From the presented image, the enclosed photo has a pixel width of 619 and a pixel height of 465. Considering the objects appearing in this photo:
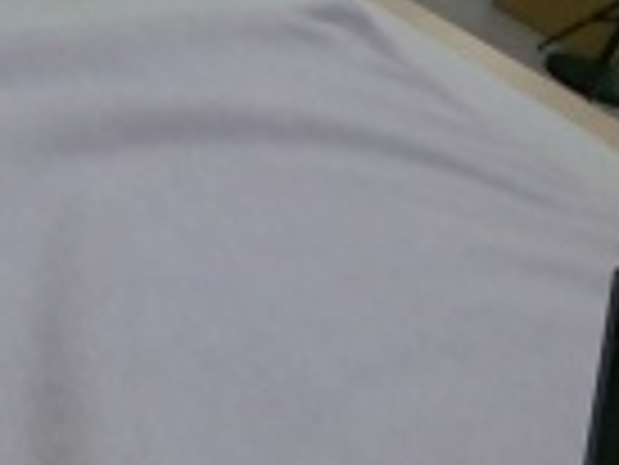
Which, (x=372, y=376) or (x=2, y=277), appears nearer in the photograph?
(x=2, y=277)

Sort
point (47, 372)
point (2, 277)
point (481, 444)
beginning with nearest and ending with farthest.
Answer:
1. point (47, 372)
2. point (2, 277)
3. point (481, 444)

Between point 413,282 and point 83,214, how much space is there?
0.113m

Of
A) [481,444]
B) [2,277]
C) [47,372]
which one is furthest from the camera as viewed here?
[481,444]

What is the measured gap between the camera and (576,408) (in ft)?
1.019

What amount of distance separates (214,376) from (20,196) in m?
0.087

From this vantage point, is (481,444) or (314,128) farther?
(314,128)

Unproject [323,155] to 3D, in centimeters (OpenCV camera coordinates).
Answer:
(0.4, -3.0, 39.1)

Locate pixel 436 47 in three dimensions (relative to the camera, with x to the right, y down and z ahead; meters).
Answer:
(0.065, -0.099, 0.547)

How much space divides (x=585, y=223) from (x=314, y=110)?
12.1cm

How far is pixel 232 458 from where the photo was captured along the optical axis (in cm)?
23.5

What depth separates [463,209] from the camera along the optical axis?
396mm

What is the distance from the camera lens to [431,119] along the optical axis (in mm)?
449

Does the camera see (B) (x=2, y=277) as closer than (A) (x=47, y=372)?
No

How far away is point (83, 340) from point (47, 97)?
131 millimetres

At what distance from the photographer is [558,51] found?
2.945 metres

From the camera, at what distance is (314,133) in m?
0.403

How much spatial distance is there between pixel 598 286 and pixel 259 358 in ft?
0.544

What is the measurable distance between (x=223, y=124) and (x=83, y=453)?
18.9 cm

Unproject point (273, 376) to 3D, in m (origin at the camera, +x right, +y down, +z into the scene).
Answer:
(-0.010, 0.039, 0.266)

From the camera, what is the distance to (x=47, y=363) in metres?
0.236

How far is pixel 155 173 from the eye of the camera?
1.084ft

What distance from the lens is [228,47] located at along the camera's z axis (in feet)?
1.442
